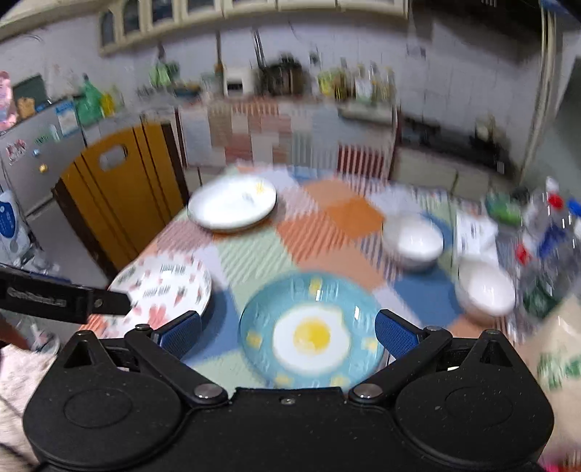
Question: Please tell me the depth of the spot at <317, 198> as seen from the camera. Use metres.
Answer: 0.650 metres

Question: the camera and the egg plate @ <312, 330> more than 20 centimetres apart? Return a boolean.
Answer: true

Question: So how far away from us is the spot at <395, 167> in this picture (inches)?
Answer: 52.0 inches

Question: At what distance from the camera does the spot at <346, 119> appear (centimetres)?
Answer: 124.6 centimetres

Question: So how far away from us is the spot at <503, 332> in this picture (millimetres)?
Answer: 343 millimetres

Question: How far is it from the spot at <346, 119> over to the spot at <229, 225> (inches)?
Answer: 40.8 inches

